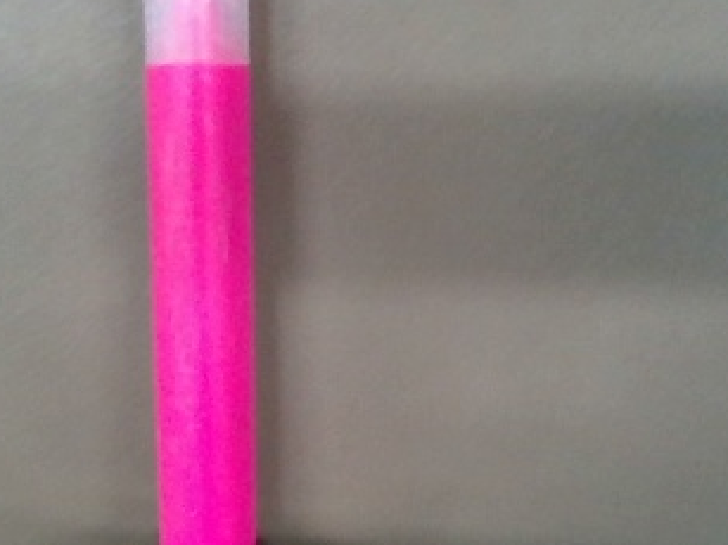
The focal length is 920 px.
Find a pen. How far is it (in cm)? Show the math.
Location: (202, 351)
Edges: (151, 236), (253, 234)
Size in pixels = sqrt((253 - 151)**2 + (236 - 234)**2) = 102 px
Actual size ~ 1.5 cm
Distance = focal length * actual size / size in pixels = 920 * 1.5 / 102 = 13.5 cm
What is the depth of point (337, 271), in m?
0.149
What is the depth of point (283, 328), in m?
0.153
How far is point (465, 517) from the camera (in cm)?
15.8
